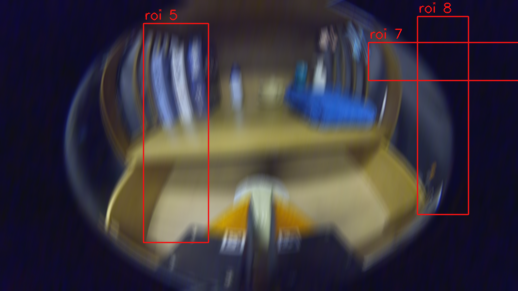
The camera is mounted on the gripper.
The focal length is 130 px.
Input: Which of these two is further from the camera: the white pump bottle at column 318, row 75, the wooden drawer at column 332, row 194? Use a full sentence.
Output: Of the white pump bottle at column 318, row 75 and the wooden drawer at column 332, row 194, the more remote from the camera is the white pump bottle.
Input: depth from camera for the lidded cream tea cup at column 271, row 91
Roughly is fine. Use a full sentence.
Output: The depth of the lidded cream tea cup at column 271, row 91 is 34 cm.
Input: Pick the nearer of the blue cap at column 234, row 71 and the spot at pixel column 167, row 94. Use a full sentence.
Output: Looking at the blue cap at column 234, row 71 and the spot at pixel column 167, row 94, the camera sits closer to the spot at pixel column 167, row 94.
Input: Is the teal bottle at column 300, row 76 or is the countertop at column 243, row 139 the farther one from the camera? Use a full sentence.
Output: Measured from the camera, the farther of the teal bottle at column 300, row 76 and the countertop at column 243, row 139 is the teal bottle.
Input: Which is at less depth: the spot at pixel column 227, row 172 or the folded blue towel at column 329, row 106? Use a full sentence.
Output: Between the spot at pixel column 227, row 172 and the folded blue towel at column 329, row 106, the lens is nearest to the folded blue towel at column 329, row 106.
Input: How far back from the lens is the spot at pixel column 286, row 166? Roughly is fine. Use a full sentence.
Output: From the lens, the spot at pixel column 286, row 166 is about 31 cm away.
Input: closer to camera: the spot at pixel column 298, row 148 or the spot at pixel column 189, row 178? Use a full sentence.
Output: Out of the spot at pixel column 298, row 148 and the spot at pixel column 189, row 178, closest to the camera is the spot at pixel column 298, row 148.
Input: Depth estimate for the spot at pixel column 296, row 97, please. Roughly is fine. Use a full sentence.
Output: The spot at pixel column 296, row 97 appears at a camera distance of 27 cm.
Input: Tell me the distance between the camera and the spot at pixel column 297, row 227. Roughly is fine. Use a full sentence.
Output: In camera coordinates, the spot at pixel column 297, row 227 has a depth of 8 cm.
